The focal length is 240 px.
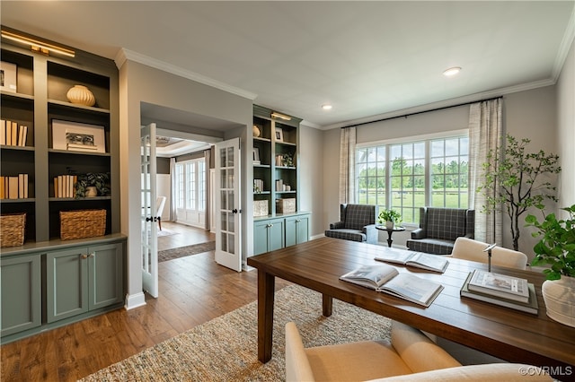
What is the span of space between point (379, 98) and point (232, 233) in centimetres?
326

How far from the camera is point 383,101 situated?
4.05 m

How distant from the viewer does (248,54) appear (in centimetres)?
254

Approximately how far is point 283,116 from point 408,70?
2.22 m

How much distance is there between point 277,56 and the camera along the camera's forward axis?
2592mm

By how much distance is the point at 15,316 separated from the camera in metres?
1.99

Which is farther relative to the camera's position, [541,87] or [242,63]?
[541,87]

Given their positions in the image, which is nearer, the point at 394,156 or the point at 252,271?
the point at 252,271

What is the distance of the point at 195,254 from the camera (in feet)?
15.3

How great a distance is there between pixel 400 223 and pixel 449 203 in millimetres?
915

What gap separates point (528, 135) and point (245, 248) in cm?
453

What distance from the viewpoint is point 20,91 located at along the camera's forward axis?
7.68 ft

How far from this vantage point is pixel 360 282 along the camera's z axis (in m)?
1.30

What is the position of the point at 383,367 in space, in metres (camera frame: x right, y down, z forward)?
(0.45, 0.82, 1.10)

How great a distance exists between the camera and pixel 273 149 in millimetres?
4391

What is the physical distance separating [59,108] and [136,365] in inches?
105

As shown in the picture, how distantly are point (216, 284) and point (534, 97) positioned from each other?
205 inches

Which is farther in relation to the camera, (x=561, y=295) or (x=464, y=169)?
(x=464, y=169)

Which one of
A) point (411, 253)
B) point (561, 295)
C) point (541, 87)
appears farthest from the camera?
point (541, 87)

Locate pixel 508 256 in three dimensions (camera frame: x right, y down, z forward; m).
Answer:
(1.60, 0.48, 1.70)

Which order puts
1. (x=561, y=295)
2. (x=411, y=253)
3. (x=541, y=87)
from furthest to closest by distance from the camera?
1. (x=541, y=87)
2. (x=411, y=253)
3. (x=561, y=295)

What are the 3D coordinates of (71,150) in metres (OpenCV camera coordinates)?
(-2.25, -0.43, 2.46)

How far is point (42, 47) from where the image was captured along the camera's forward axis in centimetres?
222
